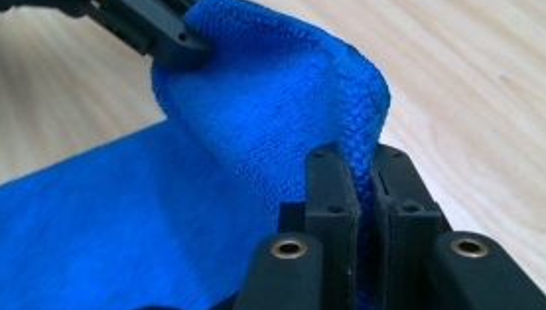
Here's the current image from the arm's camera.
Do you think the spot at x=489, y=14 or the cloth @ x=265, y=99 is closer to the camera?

The cloth @ x=265, y=99

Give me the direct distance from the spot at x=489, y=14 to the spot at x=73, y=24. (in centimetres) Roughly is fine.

28 centimetres

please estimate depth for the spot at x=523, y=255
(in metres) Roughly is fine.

0.18 metres

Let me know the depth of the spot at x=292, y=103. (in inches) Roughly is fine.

5 inches

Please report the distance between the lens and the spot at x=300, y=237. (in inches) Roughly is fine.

3 inches

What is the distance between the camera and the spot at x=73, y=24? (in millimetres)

287 millimetres

